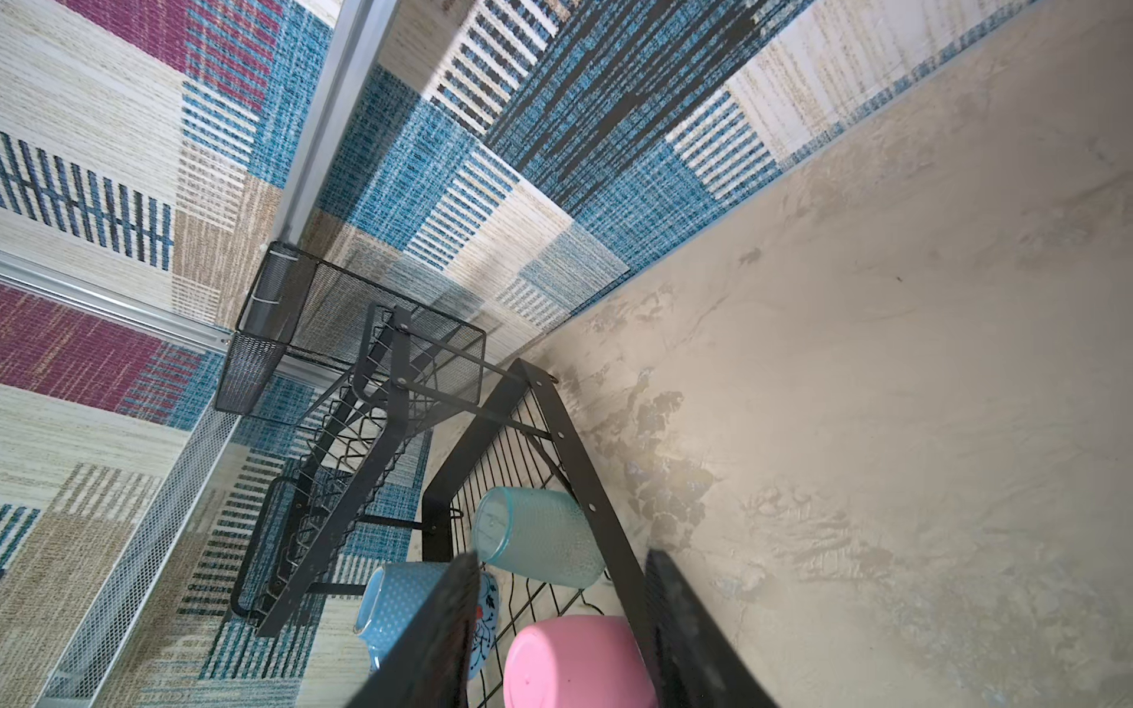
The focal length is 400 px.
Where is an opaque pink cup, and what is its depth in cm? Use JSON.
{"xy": [572, 665], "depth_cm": 26.2}
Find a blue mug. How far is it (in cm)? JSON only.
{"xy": [399, 586], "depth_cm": 34.4}
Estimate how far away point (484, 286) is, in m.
0.631
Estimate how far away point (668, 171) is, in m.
0.458
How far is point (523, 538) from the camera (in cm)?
34.0
